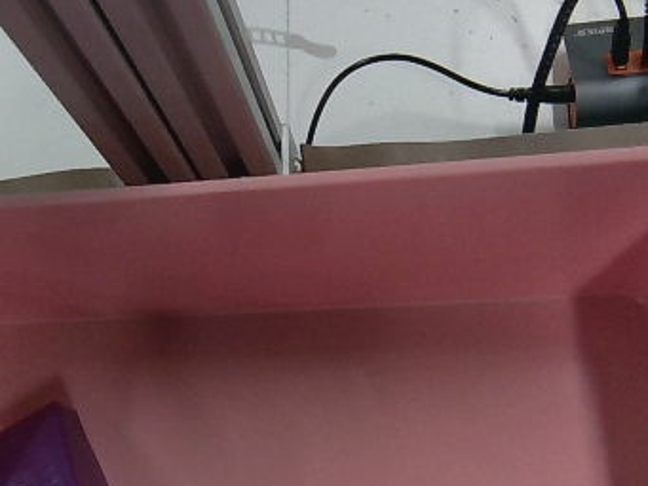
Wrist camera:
When you look at this picture and think about how far things are from the camera, which would you say is nearer, the spot at (160, 437) or the spot at (436, 78)?

spot at (160, 437)

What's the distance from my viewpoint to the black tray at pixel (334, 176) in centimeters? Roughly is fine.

Not in view.

Locate a pink box and estimate the distance from the camera (centimeters).

(234, 262), 32 cm

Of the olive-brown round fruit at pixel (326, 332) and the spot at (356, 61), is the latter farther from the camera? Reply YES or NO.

Not in the image.

What's the range from the camera to the aluminium post at pixel (94, 19) in centimeters? Roughly is fine.

25

Estimate the real-world distance between the spot at (603, 264) and the spot at (595, 116). Answer in centimeters. Roughly is fine.

16

